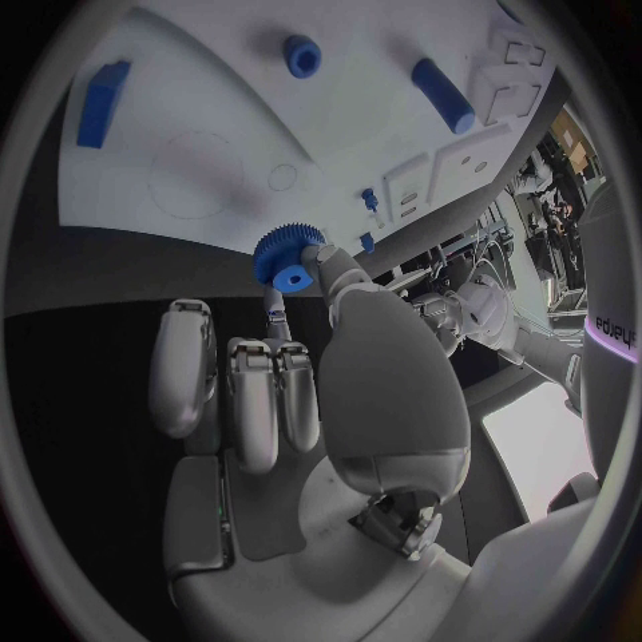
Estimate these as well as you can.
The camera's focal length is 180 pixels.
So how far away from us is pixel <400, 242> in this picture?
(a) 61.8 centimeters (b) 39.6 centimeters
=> b
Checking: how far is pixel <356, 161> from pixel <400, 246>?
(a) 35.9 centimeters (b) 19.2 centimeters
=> a
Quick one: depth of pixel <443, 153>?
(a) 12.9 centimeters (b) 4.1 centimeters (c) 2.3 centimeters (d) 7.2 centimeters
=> a
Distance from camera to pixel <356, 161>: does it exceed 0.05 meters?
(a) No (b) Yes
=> b
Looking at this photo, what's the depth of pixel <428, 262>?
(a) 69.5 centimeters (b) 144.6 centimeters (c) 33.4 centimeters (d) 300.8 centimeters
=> b
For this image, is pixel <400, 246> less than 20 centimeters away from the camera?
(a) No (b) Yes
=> a
